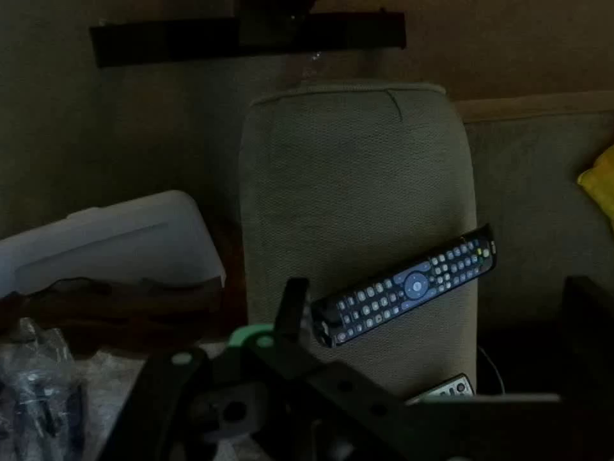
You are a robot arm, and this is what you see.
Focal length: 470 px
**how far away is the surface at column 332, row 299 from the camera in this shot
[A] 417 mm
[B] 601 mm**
[A]

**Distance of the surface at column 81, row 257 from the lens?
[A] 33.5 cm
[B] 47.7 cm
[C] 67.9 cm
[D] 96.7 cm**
[D]

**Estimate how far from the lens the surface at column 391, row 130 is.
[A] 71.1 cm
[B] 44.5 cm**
[B]

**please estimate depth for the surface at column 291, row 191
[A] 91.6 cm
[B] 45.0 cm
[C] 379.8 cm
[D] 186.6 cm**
[B]

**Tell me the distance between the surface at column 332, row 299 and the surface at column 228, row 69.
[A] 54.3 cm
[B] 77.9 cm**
[B]

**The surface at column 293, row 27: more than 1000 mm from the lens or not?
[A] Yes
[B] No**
[B]

